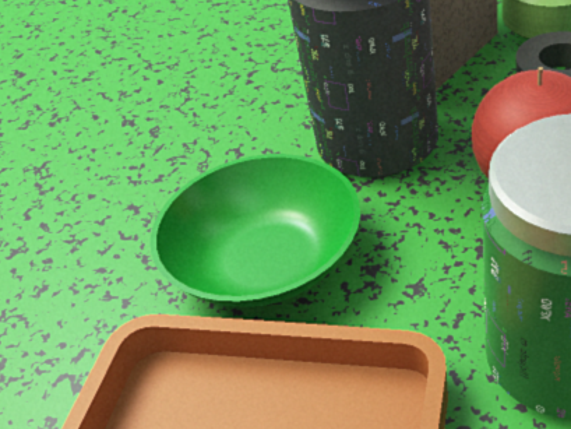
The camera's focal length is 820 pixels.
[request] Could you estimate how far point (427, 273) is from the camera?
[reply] 425 mm
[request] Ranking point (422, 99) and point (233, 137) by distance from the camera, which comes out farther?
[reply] point (233, 137)
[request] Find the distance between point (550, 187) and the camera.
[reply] 289 mm
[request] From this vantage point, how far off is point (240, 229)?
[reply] 470 mm
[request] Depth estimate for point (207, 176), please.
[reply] 469 mm
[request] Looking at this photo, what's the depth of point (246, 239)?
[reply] 463 mm
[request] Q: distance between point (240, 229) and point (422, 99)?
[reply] 126 mm
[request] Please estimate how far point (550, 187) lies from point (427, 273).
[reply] 144 mm
